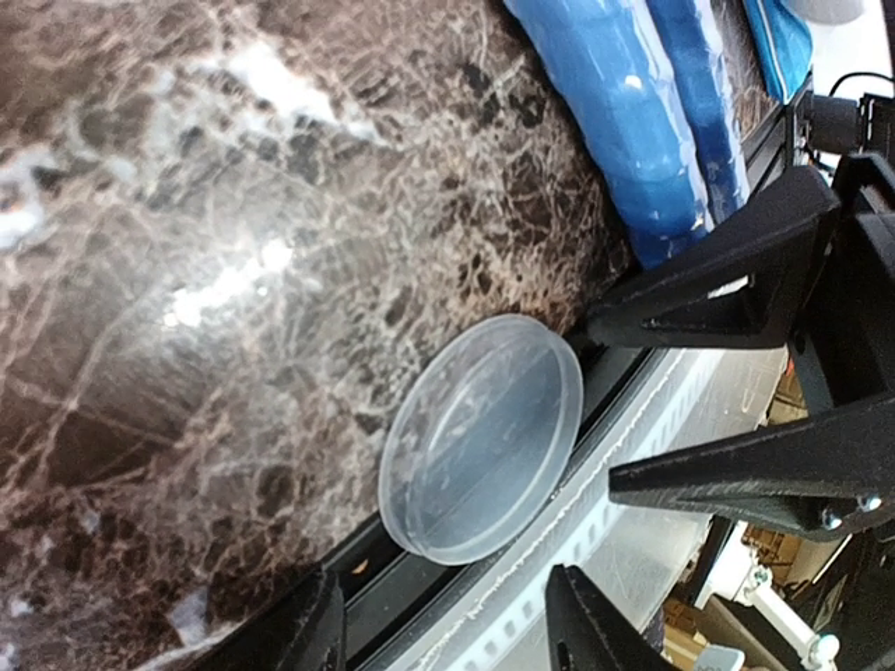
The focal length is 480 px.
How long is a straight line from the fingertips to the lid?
3.8 cm
